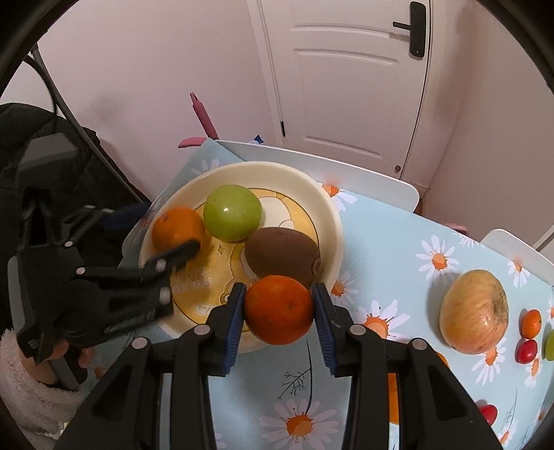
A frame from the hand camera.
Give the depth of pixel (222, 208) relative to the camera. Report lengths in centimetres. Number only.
17.8
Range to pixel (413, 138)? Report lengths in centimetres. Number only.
82.4
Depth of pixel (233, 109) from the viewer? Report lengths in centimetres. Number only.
85.5
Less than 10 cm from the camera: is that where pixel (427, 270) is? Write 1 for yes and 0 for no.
0
